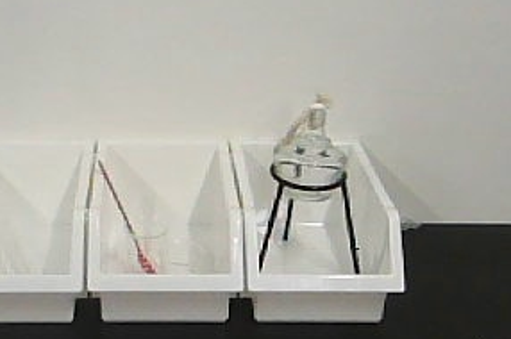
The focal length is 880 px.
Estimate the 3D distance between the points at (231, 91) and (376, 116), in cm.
17.2
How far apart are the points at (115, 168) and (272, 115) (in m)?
0.196
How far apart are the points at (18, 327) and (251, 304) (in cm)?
23.8
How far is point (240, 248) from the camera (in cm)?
87.0
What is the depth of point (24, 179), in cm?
105.1
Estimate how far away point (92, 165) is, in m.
1.003
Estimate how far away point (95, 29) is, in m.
0.991
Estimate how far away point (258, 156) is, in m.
1.038
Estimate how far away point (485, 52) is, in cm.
101.3
